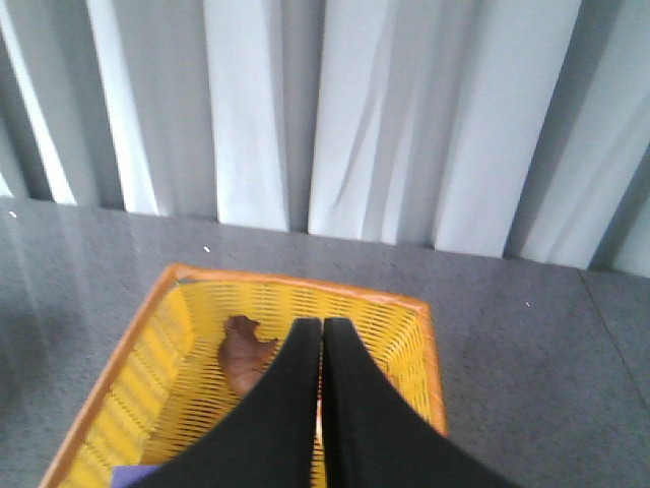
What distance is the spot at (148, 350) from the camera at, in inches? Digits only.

18.6

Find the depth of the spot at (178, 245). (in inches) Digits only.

26.9

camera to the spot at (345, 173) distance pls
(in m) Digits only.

0.651

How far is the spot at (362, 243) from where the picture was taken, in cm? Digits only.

71.5

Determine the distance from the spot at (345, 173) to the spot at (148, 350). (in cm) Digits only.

32.4

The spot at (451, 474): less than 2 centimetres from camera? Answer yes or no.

No

